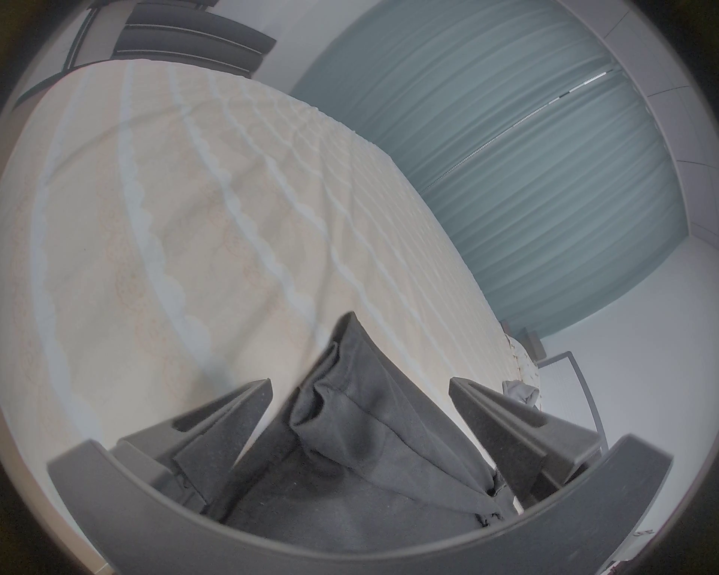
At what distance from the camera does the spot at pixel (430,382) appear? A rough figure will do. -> Approximately 9 in.
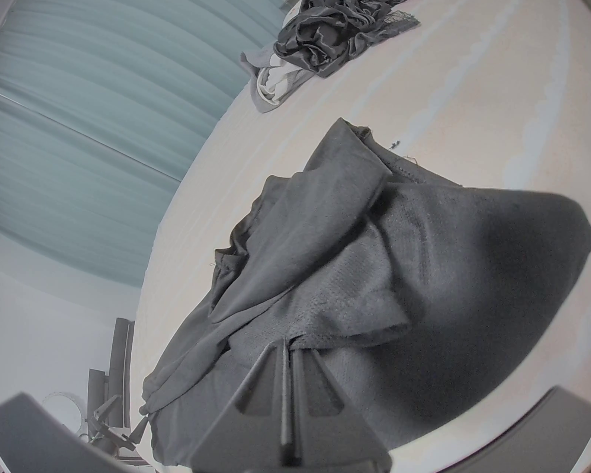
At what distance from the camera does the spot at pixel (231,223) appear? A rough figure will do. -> Approximately 11 in.
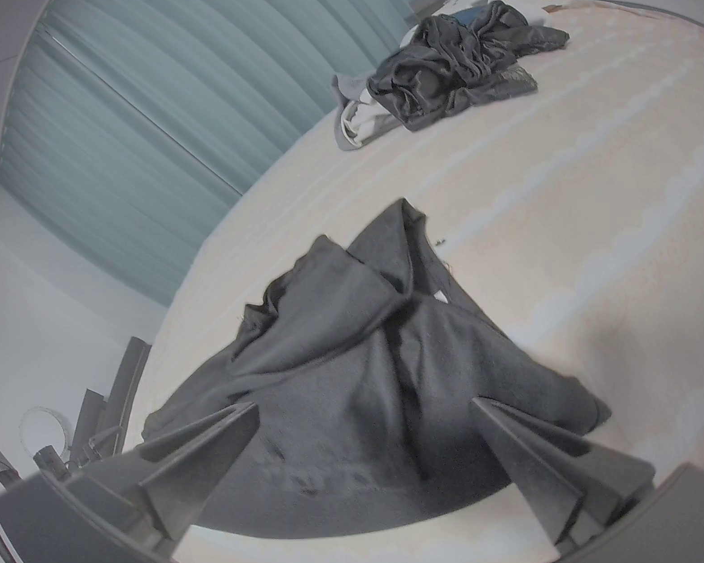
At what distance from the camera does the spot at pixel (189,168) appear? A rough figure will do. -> Approximately 50 in.
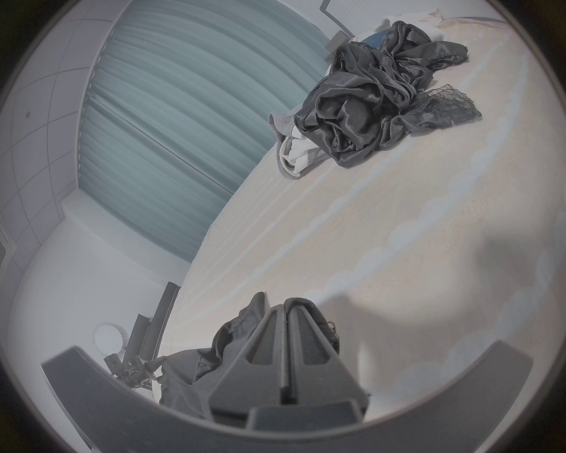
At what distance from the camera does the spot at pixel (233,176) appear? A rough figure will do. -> Approximately 57 in.
